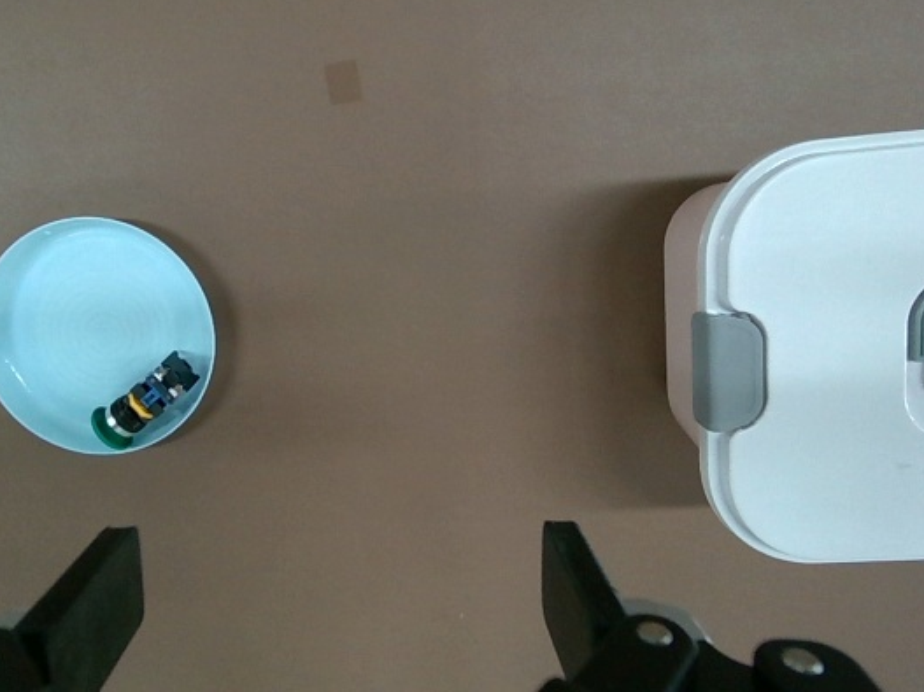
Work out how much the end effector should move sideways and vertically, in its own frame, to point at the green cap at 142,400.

Left by 17.2 centimeters / down by 5.6 centimeters

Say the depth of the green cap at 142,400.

49.8 centimeters

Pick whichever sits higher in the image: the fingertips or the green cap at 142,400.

The green cap at 142,400

